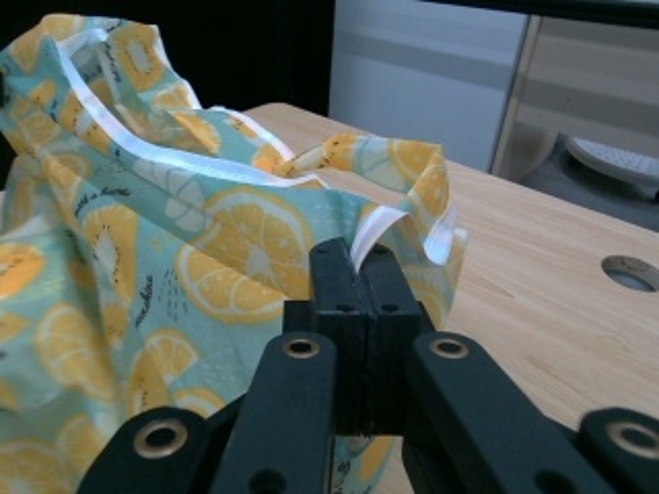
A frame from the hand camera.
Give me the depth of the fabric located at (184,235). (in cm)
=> 17.6 cm, roughly.
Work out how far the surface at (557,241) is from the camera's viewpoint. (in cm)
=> The camera is 43.2 cm from the surface at (557,241).
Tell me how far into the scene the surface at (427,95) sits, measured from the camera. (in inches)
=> Around 59.7 in.
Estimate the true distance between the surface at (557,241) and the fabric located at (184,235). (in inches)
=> roughly 14.7 in
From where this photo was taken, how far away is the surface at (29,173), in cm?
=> 25.2 cm, roughly.
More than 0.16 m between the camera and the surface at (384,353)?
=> no
